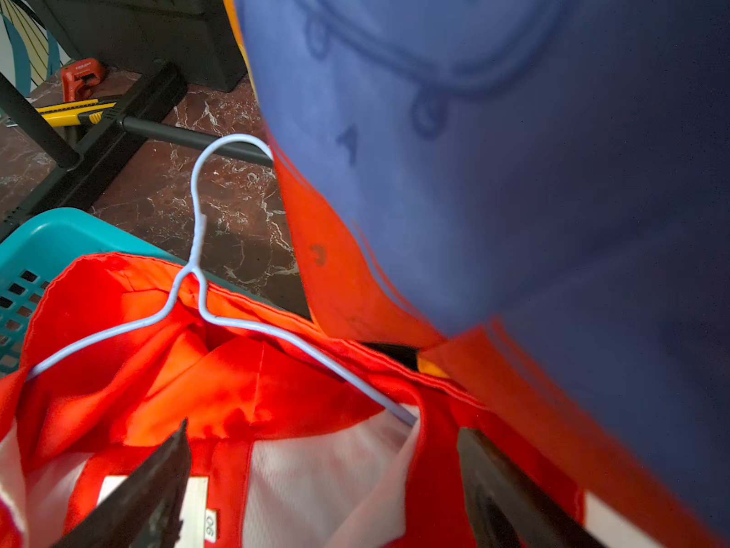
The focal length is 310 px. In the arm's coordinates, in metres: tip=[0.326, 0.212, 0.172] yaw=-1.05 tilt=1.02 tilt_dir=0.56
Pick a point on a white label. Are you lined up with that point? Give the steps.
White label: pixel (195, 514)
Going straight down, the gripper lands at: (330, 452)
Offset right in the picture ~ -0.053 m
Offset up in the picture ~ -0.020 m
Picture right, in the arm's axes = (cos(yaw), sin(yaw)) = (cos(-1.05), sin(-1.05)) = (0.498, -0.867)
Picture up, in the arm's axes = (-sin(yaw), cos(yaw)) = (0.867, 0.498)
Move = offset right * picture right + offset up * picture up = -0.053 * (0.498, -0.867) + (-0.020) * (0.867, 0.498) = (-0.044, 0.036) m
New position = tip + move = (0.326, 0.212) + (-0.044, 0.036) = (0.282, 0.248) m
Distance to move = sqrt((-0.044)**2 + 0.036**2) = 0.057 m
Lined up (within 0.02 m)? 0.057 >= 0.02, so no
